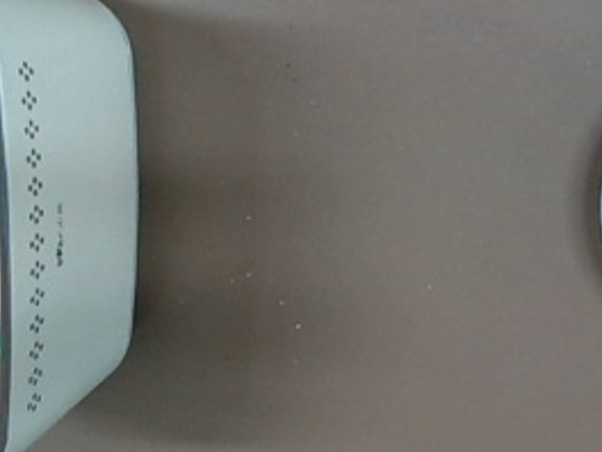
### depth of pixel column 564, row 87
0.516 m

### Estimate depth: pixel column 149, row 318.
0.590 m

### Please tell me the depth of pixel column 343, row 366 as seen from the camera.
0.573 m

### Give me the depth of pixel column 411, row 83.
0.531 m

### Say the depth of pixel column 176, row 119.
0.561 m

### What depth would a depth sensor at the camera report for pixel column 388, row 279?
0.557 m

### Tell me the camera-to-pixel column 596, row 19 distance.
0.505 m

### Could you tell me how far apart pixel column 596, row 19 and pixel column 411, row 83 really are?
0.117 m

